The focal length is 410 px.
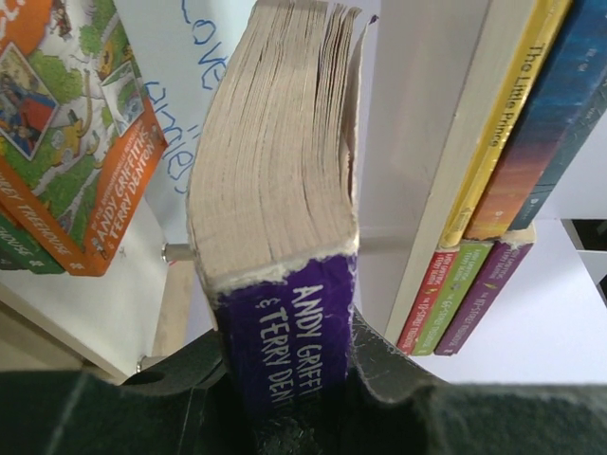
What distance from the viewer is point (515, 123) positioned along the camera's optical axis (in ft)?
0.58

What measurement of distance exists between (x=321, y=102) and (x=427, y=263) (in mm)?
212

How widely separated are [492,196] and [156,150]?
0.25 m

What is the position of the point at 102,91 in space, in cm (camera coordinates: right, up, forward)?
(-12.3, 8.4, 25.6)

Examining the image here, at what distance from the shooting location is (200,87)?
1.587 ft

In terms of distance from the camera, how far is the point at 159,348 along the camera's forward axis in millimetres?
710

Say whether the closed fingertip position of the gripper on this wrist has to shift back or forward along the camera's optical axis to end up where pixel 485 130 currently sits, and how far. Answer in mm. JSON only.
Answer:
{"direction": "forward", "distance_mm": 30}

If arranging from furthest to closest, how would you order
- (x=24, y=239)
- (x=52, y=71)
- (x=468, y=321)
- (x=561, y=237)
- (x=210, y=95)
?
(x=561, y=237) > (x=210, y=95) > (x=468, y=321) > (x=24, y=239) > (x=52, y=71)

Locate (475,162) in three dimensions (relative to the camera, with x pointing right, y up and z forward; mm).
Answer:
(83, 31, 193)

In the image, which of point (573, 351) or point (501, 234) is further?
point (573, 351)

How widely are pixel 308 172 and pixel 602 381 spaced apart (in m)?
0.97

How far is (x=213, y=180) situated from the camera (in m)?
0.06

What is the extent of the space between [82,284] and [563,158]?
14.90 inches

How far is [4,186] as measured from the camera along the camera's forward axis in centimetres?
20.2

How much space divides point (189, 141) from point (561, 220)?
0.89m

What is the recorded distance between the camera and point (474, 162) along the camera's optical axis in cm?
19.3

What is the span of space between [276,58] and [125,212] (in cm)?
24.6

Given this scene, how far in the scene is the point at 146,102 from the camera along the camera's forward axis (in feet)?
1.01

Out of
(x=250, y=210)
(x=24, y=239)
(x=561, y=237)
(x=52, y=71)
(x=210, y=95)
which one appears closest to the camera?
(x=250, y=210)

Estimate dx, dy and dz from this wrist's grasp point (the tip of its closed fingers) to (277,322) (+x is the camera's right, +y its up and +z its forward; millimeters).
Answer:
(-3, 12, -86)

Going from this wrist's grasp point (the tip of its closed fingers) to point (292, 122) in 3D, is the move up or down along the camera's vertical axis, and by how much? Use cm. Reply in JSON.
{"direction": "up", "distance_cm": 4.4}

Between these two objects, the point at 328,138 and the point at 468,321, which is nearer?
the point at 328,138

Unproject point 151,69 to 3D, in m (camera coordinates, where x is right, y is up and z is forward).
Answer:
(-0.157, 0.164, 0.429)

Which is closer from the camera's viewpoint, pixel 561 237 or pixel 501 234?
pixel 501 234

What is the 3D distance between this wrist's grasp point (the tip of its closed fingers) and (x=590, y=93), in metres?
0.14

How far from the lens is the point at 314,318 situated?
0.209 feet

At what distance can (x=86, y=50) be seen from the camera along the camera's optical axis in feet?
0.78
